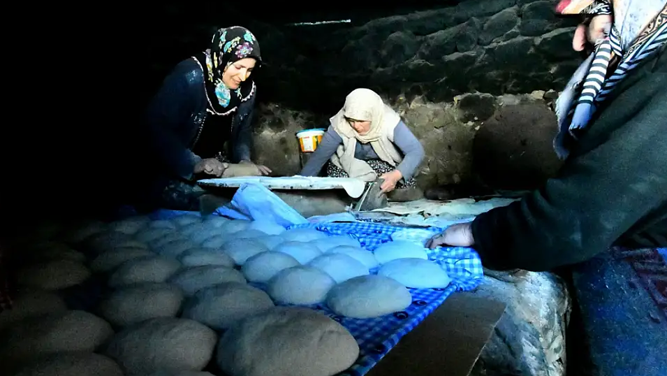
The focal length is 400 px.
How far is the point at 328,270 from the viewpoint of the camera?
1.17m

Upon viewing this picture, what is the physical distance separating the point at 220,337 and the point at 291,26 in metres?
2.73

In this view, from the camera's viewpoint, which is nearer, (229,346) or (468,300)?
(229,346)

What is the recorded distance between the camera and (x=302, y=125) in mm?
3702

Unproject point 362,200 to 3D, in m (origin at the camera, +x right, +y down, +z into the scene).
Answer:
(0.16, 0.07, 2.18)

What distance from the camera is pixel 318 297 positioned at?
1.05 meters

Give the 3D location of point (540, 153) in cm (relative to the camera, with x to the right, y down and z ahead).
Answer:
(171, -29, 325)

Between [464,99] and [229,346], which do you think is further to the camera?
[464,99]

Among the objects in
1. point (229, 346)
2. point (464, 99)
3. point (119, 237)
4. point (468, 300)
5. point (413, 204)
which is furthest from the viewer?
point (464, 99)

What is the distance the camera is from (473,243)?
1126 mm

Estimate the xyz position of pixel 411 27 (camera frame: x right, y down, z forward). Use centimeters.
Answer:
(64, -131, 323)

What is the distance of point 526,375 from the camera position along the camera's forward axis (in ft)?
3.00

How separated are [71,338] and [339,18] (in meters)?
2.81

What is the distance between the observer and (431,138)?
147 inches

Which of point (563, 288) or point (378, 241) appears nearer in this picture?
point (563, 288)

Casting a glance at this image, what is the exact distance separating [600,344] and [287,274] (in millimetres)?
770

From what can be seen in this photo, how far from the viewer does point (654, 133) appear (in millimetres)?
708

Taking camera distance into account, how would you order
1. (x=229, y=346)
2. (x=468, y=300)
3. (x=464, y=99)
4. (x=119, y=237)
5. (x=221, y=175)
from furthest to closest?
(x=464, y=99), (x=221, y=175), (x=119, y=237), (x=468, y=300), (x=229, y=346)

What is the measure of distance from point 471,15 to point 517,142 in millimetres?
1125

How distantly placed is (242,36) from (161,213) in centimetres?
110

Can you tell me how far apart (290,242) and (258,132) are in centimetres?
236

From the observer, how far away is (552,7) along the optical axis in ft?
10.2

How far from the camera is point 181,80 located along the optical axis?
2.35 m
